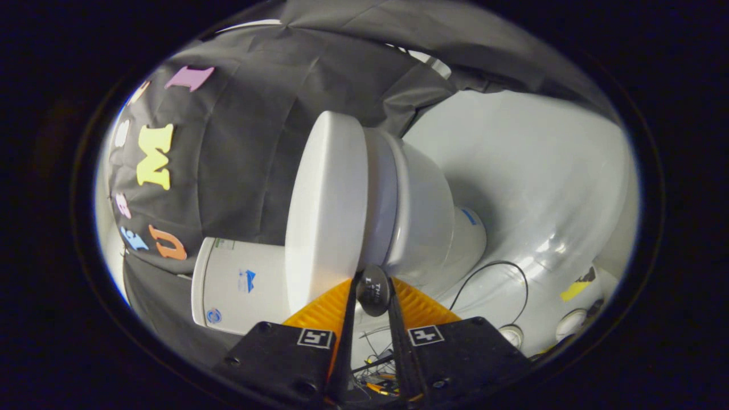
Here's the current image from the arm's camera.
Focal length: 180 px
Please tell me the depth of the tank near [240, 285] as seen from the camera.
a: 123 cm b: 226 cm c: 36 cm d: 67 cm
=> c: 36 cm
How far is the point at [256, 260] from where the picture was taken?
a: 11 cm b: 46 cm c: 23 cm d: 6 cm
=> b: 46 cm
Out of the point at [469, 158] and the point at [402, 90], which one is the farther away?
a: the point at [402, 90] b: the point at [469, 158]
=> a: the point at [402, 90]
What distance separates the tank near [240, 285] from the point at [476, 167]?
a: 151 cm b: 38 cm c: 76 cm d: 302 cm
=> c: 76 cm
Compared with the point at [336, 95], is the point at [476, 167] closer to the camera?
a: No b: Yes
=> b: Yes
